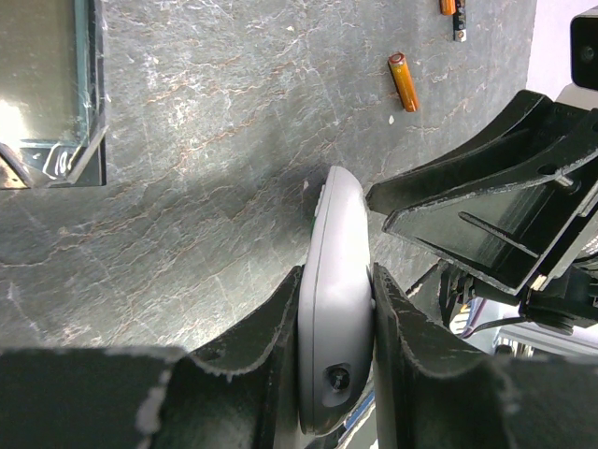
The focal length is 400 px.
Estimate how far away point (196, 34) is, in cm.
14.1
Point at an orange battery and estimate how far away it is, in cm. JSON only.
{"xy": [398, 65], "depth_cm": 25.5}
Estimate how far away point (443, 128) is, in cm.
36.0
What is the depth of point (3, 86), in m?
0.08
